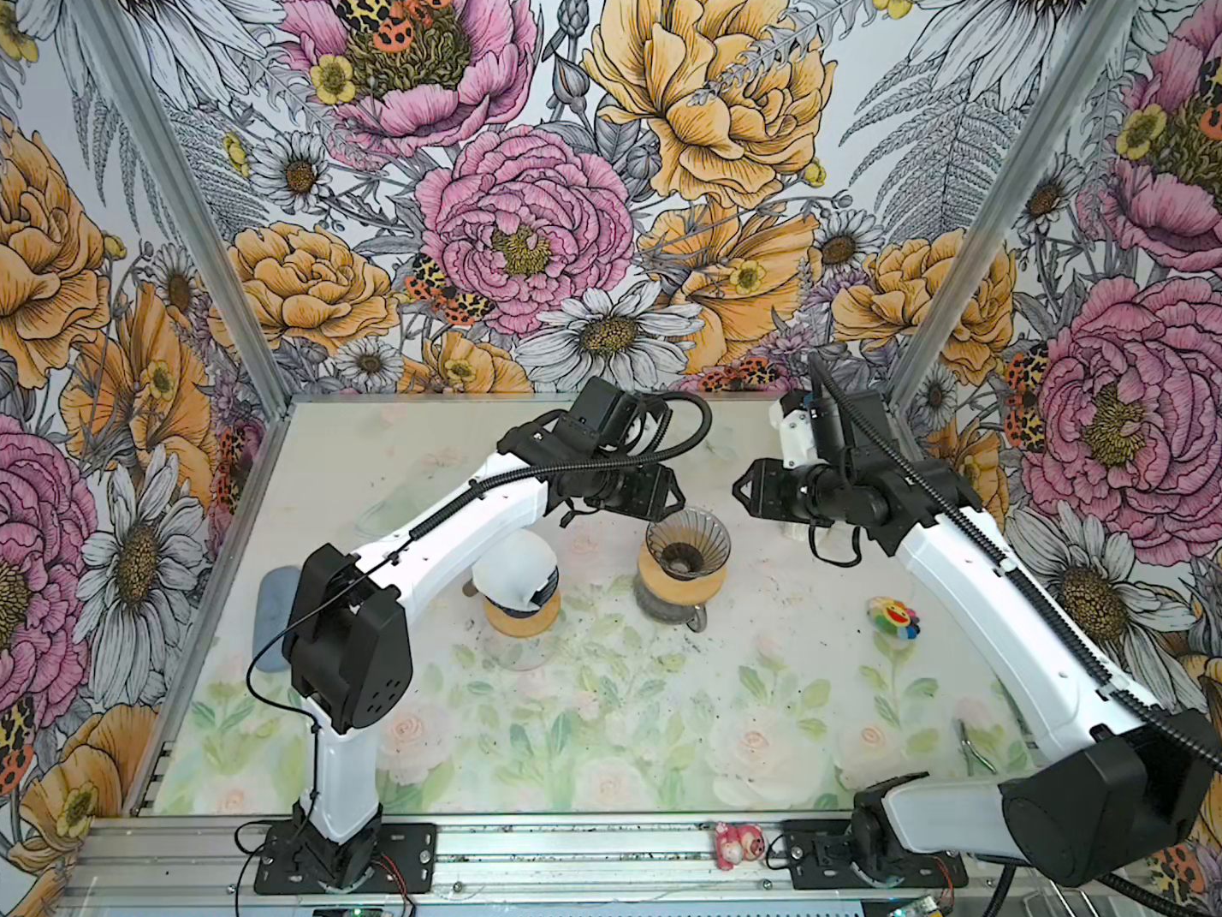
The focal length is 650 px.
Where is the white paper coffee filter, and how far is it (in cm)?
(524, 561), 80.7 cm
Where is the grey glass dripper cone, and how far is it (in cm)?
(693, 544), 89.5 cm
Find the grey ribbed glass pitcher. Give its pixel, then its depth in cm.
(658, 608), 92.6 cm
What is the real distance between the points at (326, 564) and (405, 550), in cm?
6.0
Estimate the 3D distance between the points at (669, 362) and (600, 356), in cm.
13.1
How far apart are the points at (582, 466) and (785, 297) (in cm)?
66.9
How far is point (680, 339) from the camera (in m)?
1.181
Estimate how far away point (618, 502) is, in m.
0.746
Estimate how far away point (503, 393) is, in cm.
128.0
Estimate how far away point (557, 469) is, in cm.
59.7
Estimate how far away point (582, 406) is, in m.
0.671
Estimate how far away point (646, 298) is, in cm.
111.0
